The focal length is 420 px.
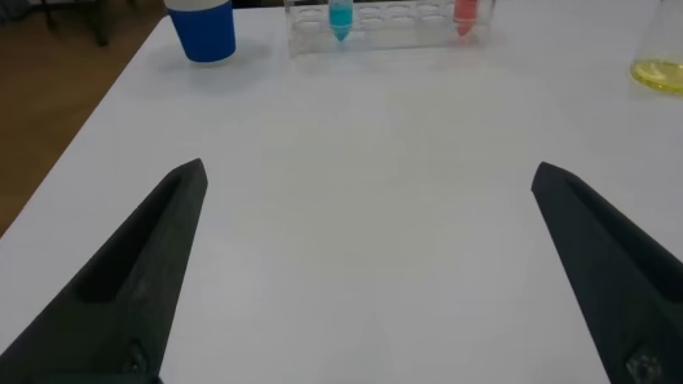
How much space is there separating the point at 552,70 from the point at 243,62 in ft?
1.15

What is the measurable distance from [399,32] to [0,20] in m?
3.13

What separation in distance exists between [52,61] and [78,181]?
7.571 feet

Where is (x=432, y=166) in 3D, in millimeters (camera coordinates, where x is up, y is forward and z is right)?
(22, 349, 76)

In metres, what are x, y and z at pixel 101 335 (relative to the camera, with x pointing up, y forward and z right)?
(-0.029, 0.085, -0.049)

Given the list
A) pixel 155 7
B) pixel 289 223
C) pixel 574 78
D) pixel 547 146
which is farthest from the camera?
pixel 155 7

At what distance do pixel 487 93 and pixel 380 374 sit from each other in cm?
31.2

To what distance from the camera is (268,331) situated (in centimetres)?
24.6

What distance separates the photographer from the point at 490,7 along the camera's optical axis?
0.48 metres

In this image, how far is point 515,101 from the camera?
0.42 meters

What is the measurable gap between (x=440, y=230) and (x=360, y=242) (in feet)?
0.19

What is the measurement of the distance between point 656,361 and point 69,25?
3.14 m

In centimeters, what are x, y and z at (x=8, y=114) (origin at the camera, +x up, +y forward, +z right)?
(33.7, 177.8, -144.6)

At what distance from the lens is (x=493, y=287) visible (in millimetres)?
263

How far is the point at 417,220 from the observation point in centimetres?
30.6

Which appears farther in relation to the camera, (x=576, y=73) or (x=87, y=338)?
(x=576, y=73)

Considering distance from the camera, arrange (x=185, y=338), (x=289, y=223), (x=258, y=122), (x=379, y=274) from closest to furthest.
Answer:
(x=185, y=338) < (x=379, y=274) < (x=289, y=223) < (x=258, y=122)

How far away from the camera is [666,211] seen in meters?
0.30

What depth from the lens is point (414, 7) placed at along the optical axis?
491 millimetres

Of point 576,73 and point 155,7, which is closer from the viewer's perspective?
point 576,73

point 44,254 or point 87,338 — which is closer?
point 87,338

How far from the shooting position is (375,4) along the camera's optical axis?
1.649 ft

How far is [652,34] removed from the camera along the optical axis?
40.4 cm
